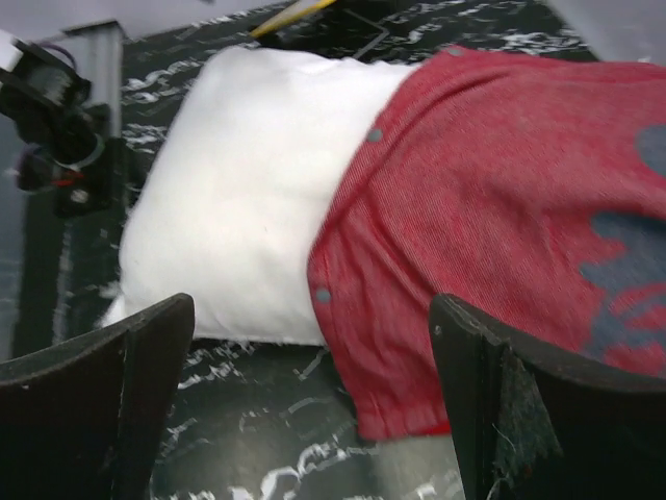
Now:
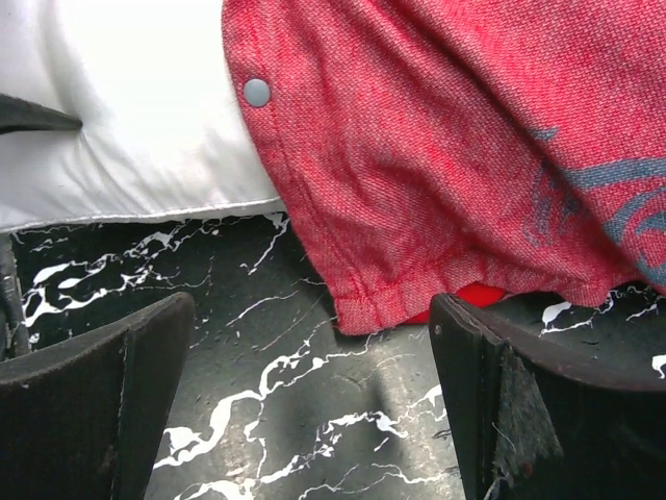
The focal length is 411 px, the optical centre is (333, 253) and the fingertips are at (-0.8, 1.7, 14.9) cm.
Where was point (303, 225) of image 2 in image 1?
[342, 367]
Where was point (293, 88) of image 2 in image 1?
[345, 295]
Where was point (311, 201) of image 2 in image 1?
[349, 356]
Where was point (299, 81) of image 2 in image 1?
[349, 292]
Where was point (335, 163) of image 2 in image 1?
[366, 339]
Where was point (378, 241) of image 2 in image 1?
[391, 384]
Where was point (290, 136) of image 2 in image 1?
[340, 321]
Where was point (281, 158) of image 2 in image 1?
[333, 332]
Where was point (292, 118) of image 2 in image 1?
[343, 312]
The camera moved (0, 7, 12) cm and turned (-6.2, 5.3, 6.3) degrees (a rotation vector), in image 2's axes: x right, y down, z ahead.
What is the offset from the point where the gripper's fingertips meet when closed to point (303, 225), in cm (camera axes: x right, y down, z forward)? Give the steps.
Match in image 1: (342, 367)
Lens distortion: small
With the camera's turn undone = (342, 367) rotated by (6.2, -5.3, -6.3) degrees = (314, 321)
Disparity in y = 321 - 225 = 96 px
Pixels from centre = 321 - 253 = 68 px
Depth = (focal length * move down - pixels from centre * move ahead) / disparity = (411 * 7 - 68 * 12) / 96 = (2877 - 816) / 96 = 2061 / 96 = 21.5 cm
Right of the camera = (x - centre x) * depth / focal length = (303 - 333) * 21.5 / 411 = -1.6 cm
Down from the camera = (y - centre y) * depth / focal length = (225 - 253) * 21.5 / 411 = -1.5 cm
From the fingertips = (right, down, depth) - fingertips = (-1.6, -1.5, 21.5) - (-0.8, 1.7, 14.9) = (-0.8, -3.2, 6.6) cm
If I closed now, would that point be between the fingertips? no
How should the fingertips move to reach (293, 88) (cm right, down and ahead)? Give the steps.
Match in image 1: (345, 295)
Lens distortion: small
With the camera's turn undone = (345, 295) rotated by (6.2, -5.3, -6.3) degrees = (309, 251)
Disparity in y = 251 - 88 = 163 px
Pixels from centre = 251 - 253 = -2 px
Depth = (focal length * move down - pixels from centre * move ahead) / disparity = (411 * 7 - (-2) * 12) / 163 = (2877 - (-24)) / 163 = 2901 / 163 = 17.8 cm
Right of the camera = (x - centre x) * depth / focal length = (293 - 333) * 17.8 / 411 = -1.7 cm
Down from the camera = (y - centre y) * depth / focal length = (88 - 253) * 17.8 / 411 = -7.1 cm
From the fingertips = (right, down, depth) - fingertips = (-1.7, -7.1, 17.8) - (-0.8, 1.7, 14.9) = (-0.9, -8.8, 2.9) cm
If I closed now, would that point be between the fingertips? no
